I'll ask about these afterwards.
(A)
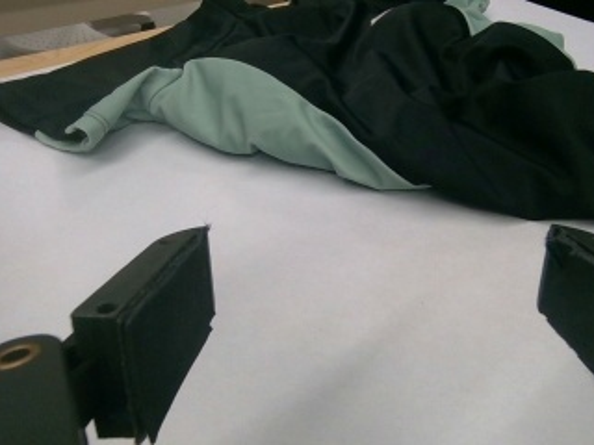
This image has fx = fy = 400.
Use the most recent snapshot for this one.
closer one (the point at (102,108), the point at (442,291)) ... the point at (442,291)
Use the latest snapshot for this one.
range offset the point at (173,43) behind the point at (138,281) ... 29.1cm
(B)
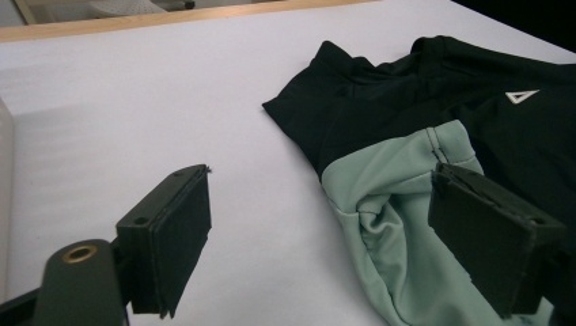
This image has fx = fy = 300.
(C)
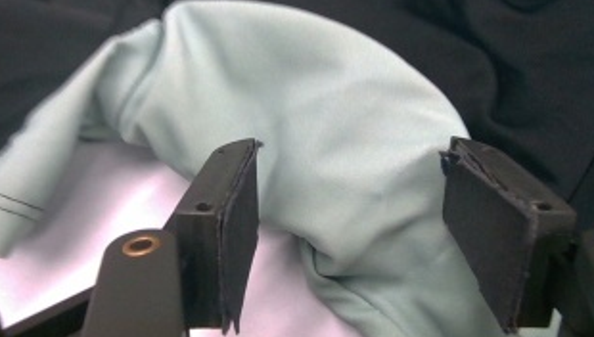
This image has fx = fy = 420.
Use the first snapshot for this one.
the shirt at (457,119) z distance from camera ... 23.0cm
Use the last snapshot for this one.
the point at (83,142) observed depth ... 14.3cm
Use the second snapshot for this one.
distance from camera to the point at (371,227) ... 14.5cm
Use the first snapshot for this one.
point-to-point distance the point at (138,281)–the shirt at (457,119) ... 21.1cm
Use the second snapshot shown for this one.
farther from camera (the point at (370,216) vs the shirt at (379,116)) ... the shirt at (379,116)
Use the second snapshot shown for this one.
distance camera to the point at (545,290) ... 6.1cm
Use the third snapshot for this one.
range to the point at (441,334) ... 9.6cm
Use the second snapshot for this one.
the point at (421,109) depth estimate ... 23.7cm
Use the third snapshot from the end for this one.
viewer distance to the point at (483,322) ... 16.5cm
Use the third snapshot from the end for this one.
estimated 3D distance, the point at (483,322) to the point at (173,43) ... 34.0cm
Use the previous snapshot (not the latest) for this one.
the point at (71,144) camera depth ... 19.8cm
